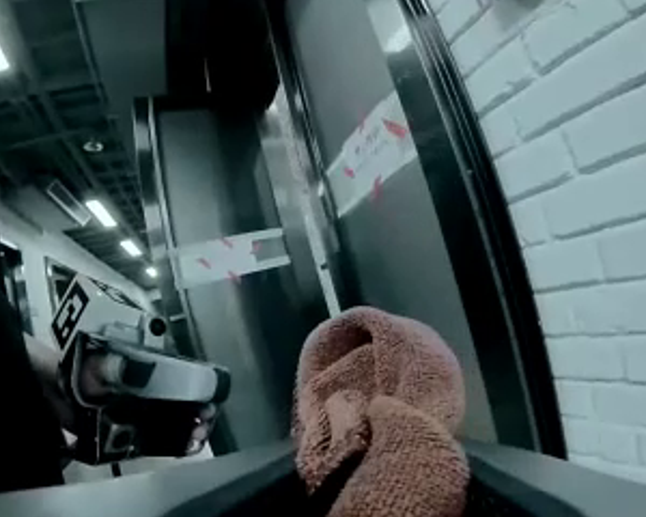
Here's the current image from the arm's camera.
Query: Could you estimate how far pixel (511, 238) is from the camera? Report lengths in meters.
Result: 0.381 meters.
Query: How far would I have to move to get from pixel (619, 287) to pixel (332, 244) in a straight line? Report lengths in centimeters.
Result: Approximately 114.5 centimeters.
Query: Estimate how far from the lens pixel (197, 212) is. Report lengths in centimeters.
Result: About 224.7 centimeters from the camera.
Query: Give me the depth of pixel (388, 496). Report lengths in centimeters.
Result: Around 7.0 centimeters.
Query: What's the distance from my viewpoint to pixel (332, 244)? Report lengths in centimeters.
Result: Around 137.3 centimeters.
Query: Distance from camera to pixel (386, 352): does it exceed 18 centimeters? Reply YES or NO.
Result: NO
